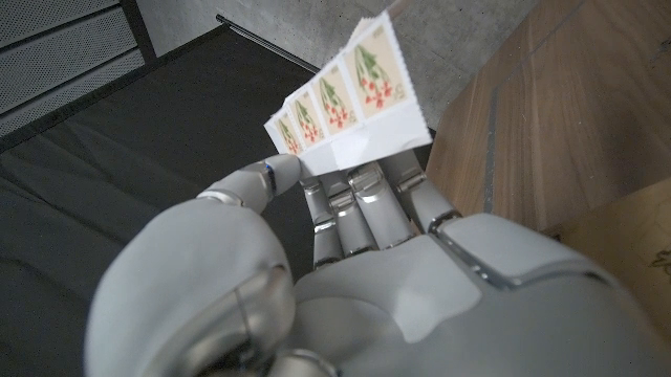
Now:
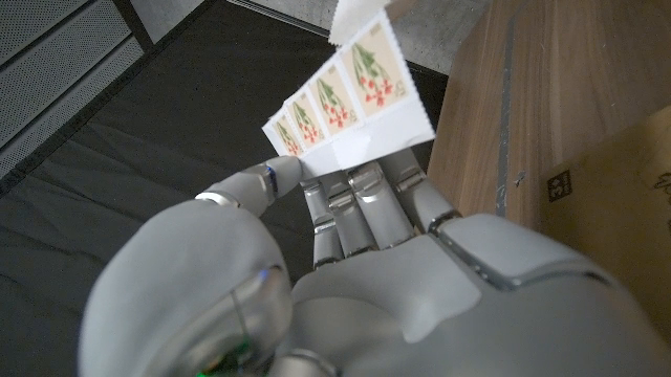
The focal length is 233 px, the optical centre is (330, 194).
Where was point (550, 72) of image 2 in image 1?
[532, 140]
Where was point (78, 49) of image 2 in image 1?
[77, 51]
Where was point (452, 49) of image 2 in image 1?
[441, 108]
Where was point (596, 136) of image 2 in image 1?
[578, 204]
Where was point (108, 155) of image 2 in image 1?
[79, 157]
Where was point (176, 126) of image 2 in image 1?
[162, 138]
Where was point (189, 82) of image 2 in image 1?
[184, 98]
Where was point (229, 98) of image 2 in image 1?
[222, 120]
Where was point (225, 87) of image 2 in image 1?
[221, 108]
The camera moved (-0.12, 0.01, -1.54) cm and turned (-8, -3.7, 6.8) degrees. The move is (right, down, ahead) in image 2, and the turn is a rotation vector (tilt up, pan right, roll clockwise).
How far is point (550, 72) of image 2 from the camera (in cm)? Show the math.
Same point in image 1: (532, 140)
Lens distortion: small, but non-square pixels can throw off triangulation
Depth by eye ≈ 32.2 cm
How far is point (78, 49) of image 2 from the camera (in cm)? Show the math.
Same point in image 1: (77, 51)
Lens distortion: small, but non-square pixels can throw off triangulation
Depth by eye ≈ 111.2 cm
